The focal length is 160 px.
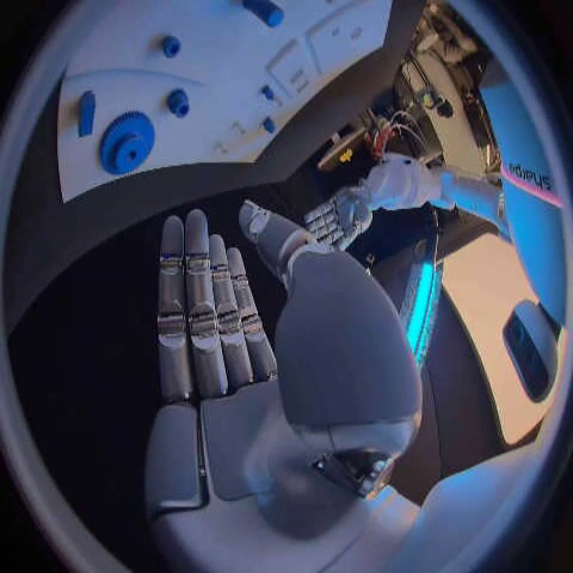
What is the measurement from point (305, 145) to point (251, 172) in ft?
0.762

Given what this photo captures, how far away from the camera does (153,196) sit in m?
0.203

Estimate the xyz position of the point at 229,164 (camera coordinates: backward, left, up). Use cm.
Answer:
(-31.0, 11.5, 21.8)

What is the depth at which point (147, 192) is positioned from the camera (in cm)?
18.5

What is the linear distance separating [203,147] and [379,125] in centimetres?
147.5

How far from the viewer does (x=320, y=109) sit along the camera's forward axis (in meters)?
0.314

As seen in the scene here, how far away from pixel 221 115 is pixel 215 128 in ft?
0.071

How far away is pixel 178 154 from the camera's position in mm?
176

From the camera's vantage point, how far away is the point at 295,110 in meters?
0.271

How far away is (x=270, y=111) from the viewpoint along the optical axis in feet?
0.760

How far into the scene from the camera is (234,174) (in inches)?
14.64

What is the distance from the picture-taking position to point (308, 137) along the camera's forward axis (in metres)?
0.452

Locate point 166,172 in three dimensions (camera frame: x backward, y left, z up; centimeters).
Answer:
(-18.8, 17.8, 14.2)

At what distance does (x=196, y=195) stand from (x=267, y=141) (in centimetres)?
19.7

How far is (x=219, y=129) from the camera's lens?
0.632 ft

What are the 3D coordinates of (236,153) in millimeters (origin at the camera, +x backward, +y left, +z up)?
(-290, 94, 226)

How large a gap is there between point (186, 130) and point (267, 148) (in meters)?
0.263
